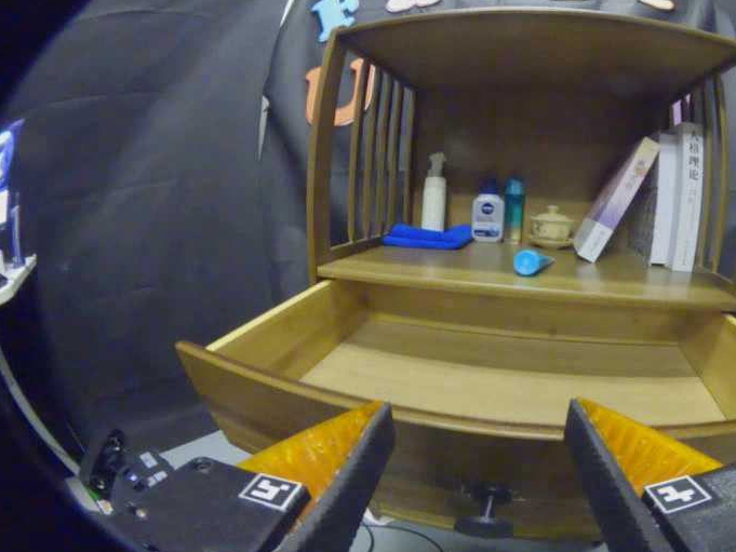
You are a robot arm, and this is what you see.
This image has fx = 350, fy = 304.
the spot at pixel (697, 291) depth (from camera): 0.26m
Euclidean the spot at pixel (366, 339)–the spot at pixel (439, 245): 0.22m
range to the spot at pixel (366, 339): 0.48m
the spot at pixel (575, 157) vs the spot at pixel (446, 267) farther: the spot at pixel (575, 157)
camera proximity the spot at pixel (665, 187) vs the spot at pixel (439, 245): the spot at pixel (665, 187)
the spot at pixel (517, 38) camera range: 0.34m
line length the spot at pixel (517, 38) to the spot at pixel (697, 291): 0.46m
